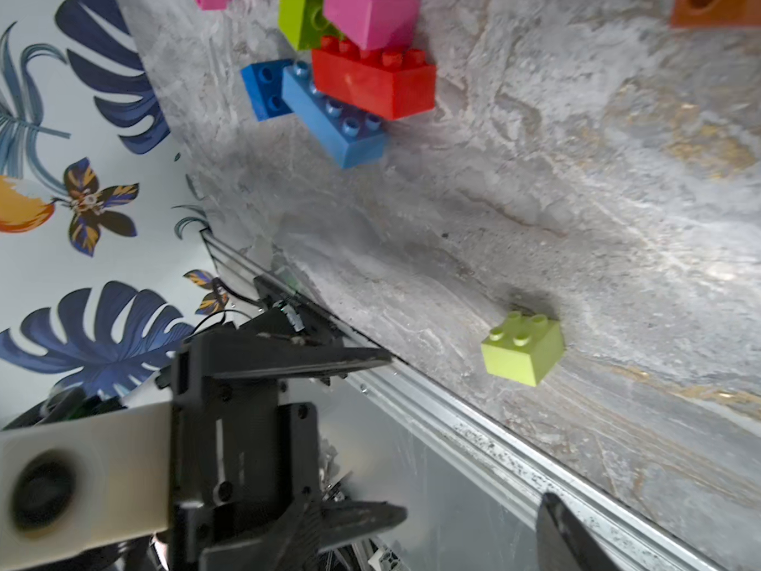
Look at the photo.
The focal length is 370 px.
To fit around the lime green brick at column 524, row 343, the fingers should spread 0.040 metres.
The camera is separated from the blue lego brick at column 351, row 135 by 0.211 metres.
